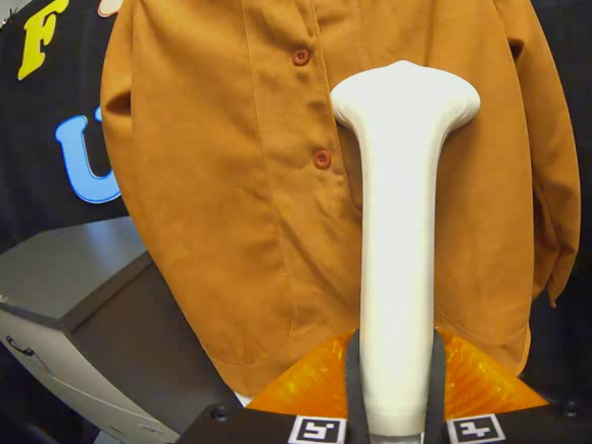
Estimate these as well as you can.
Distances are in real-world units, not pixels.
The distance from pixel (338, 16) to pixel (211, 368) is 47.2 cm.
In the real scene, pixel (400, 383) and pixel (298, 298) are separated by 21.0 cm, point to point.
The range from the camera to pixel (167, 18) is 28.1 cm.
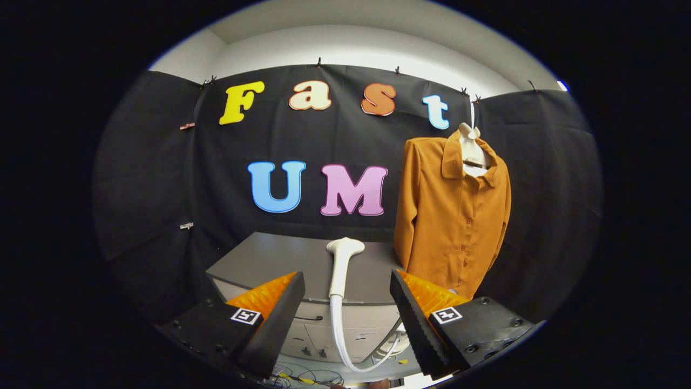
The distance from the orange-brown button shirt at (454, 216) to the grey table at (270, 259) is 55.2 cm.
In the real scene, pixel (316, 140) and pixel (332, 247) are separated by 66.2 cm, point to point.
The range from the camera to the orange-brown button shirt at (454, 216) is 43.8 cm.
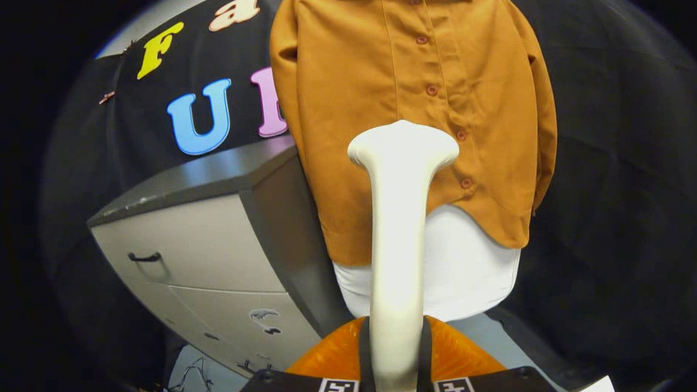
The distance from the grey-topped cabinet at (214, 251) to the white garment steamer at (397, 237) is 27.3 cm.
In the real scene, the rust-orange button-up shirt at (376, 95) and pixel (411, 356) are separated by 35.0 cm, point to point.
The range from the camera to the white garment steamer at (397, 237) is 12.7 cm.
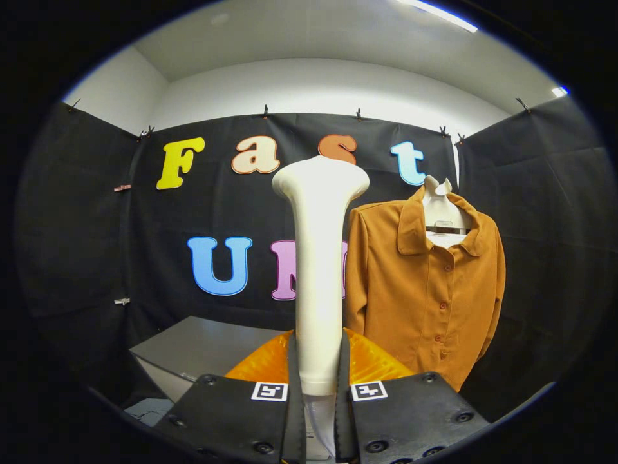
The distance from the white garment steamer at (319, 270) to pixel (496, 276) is 53.2 cm.
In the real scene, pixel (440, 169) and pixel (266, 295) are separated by 124.6 cm, point to point.
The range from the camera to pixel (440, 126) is 103.2 cm.
